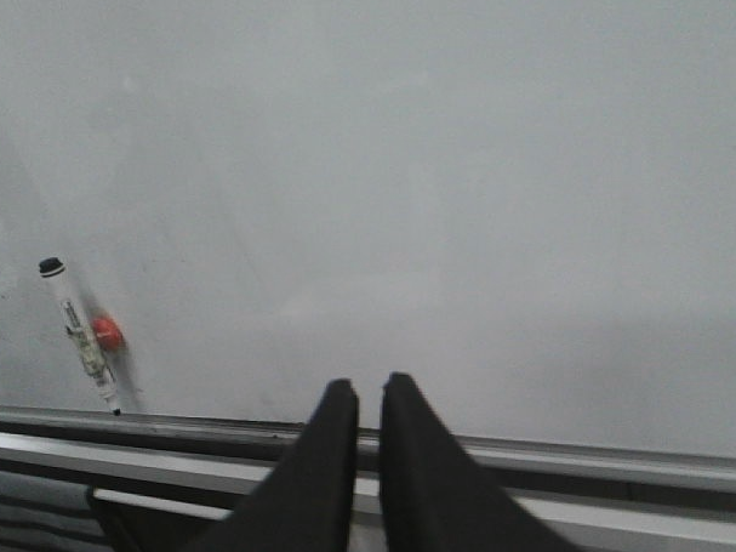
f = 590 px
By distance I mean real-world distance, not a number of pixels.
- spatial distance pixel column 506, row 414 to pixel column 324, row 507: 27.5 cm
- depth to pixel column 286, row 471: 8.1 cm
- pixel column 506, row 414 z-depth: 33.4 cm
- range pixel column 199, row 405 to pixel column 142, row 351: 5.9 cm
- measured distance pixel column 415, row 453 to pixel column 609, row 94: 19.6 cm
